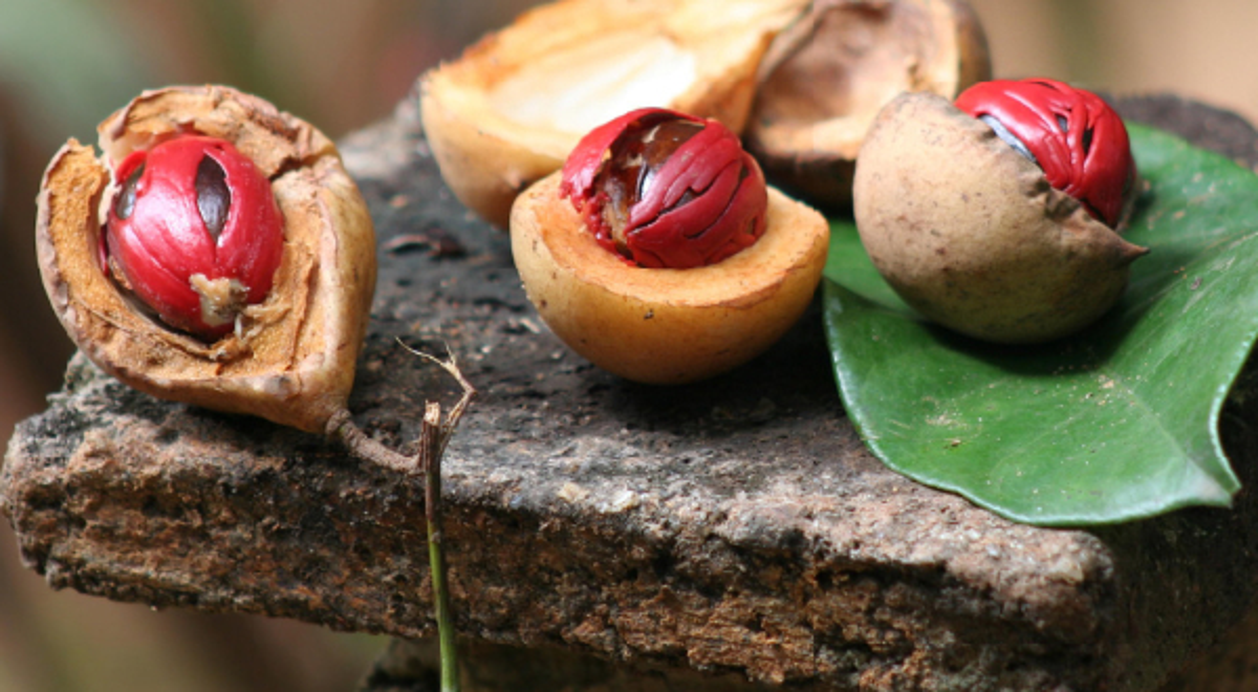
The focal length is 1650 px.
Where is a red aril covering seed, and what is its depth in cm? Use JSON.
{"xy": [667, 189], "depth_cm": 24.4}
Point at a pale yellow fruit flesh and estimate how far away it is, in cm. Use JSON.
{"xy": [663, 296], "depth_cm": 23.7}
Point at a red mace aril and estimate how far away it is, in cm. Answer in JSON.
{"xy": [193, 233], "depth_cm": 23.9}
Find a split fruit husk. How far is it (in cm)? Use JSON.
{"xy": [275, 330], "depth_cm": 23.9}
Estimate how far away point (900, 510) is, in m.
0.221
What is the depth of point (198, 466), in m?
0.240
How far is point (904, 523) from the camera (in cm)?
21.9
